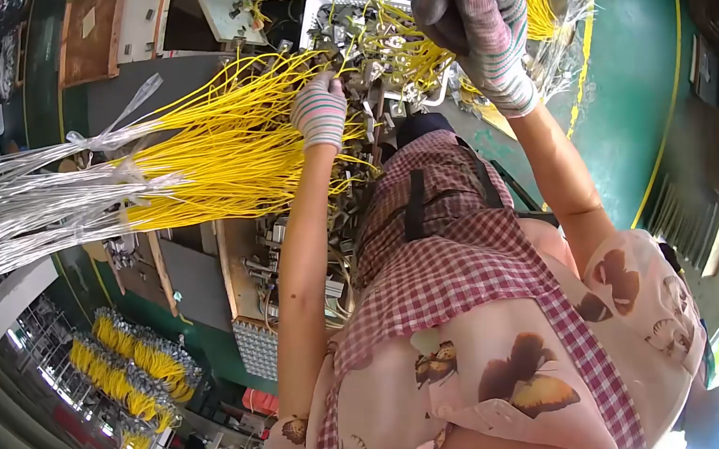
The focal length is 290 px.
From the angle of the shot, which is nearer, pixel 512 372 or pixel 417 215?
pixel 512 372

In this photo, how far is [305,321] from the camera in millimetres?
337

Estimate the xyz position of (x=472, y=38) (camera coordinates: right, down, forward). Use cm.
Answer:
(6.9, -11.2, 14.0)

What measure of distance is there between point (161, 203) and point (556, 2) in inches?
71.13

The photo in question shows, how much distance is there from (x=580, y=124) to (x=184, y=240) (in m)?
1.85

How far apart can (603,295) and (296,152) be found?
44.5cm

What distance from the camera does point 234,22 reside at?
0.74 meters

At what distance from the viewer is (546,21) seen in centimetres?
78.3

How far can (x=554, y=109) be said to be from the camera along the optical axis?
109.0 centimetres

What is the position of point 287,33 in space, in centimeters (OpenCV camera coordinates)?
(-36.0, -93.6, 117.0)

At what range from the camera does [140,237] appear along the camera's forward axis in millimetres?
906

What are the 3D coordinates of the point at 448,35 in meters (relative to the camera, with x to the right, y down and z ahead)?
(0.059, -0.124, 0.156)

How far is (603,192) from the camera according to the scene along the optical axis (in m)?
1.28

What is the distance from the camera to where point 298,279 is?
0.36 metres

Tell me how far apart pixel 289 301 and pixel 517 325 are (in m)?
0.27

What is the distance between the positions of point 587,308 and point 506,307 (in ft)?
0.24

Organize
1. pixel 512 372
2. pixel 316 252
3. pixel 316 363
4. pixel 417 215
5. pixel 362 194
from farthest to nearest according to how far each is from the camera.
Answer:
pixel 362 194 > pixel 417 215 > pixel 316 252 > pixel 316 363 > pixel 512 372

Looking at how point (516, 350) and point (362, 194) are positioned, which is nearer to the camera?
point (516, 350)

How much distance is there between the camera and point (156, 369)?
2255 millimetres

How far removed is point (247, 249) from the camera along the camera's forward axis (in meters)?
0.78

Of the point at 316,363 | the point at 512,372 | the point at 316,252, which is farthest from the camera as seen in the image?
the point at 316,252

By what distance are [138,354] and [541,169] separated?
147.98 inches
